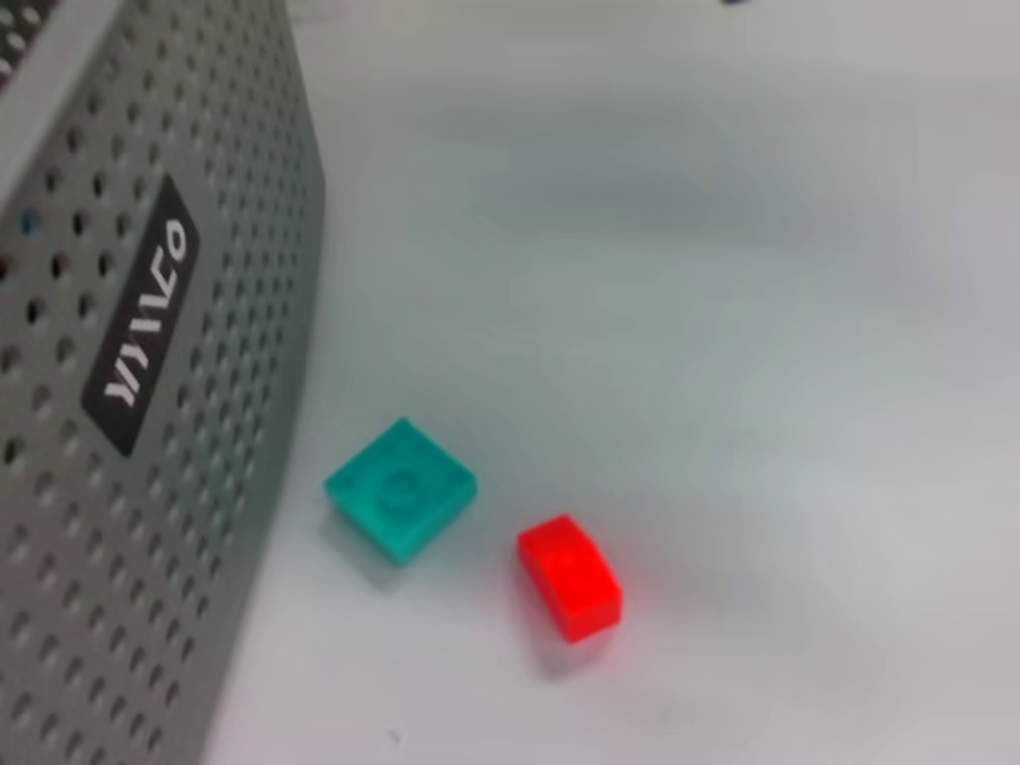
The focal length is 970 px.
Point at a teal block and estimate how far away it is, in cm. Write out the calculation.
Location: (402, 486)
Endpoints: (355, 535), (442, 448)
Span in the image = sqrt((442 - 355)^2 + (535 - 448)^2) = 123 px
Real span: about 3.4 cm
Distance = focal length * real span / span in the image = 970 * 3.4 / 123 = 26.8 cm
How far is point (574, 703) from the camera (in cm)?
24.3
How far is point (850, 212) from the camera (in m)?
0.337
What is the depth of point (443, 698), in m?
0.247
